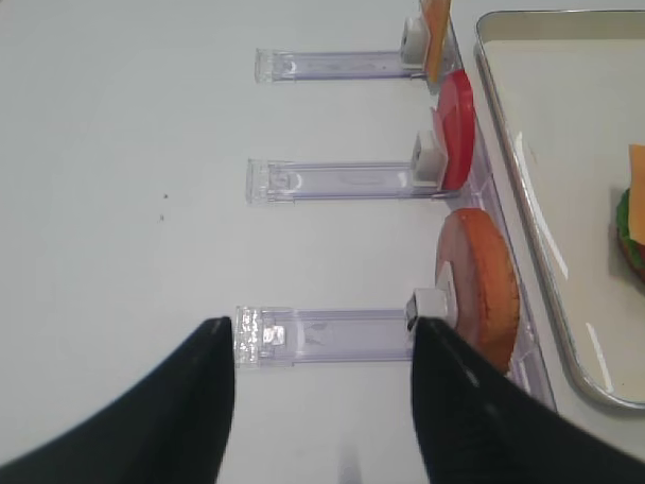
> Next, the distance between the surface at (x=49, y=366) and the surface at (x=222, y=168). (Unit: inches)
5.4 inches
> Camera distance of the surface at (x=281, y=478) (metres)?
0.221 metres
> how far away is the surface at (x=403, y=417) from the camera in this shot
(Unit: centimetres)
23.2 centimetres
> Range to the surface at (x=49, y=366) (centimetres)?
24.5 centimetres
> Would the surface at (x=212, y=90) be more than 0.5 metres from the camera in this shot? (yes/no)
No
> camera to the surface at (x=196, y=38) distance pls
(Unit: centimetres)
37.7 centimetres
